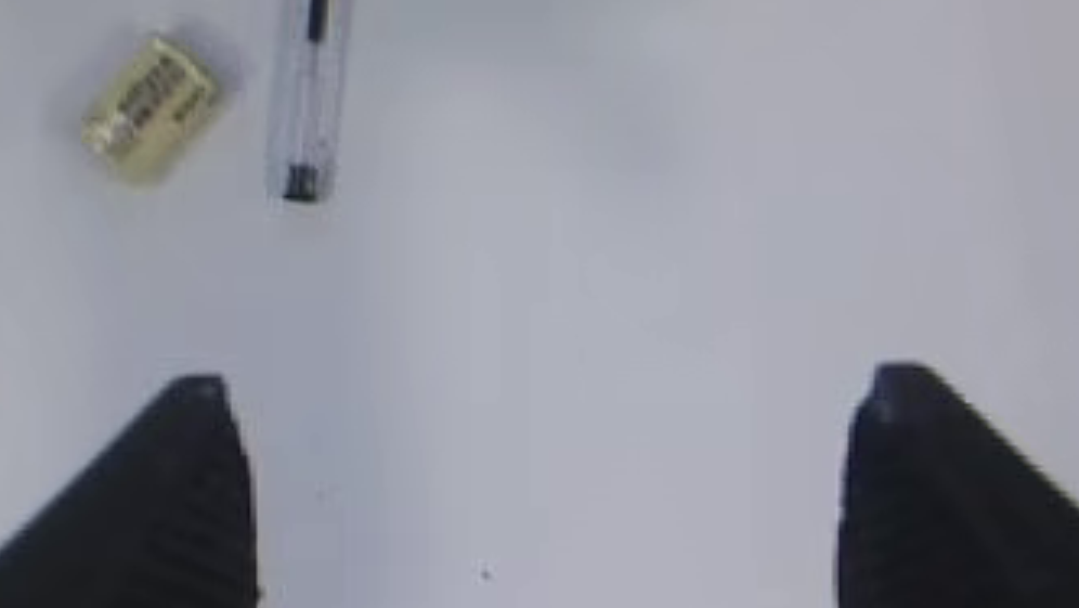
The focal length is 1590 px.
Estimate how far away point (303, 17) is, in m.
0.399
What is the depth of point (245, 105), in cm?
39.7
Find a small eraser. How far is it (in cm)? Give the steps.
Pixel: (147, 102)
Opposite edges: (108, 163), (201, 54)
Apparent span = √((201 - 108)² + (163 - 54)²) = 143 px
Physical span ≈ 3.4 cm
Depth = focal length · physical span / apparent span = 1590 · 3.4 / 143 = 37.8 cm
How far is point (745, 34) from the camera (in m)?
0.397
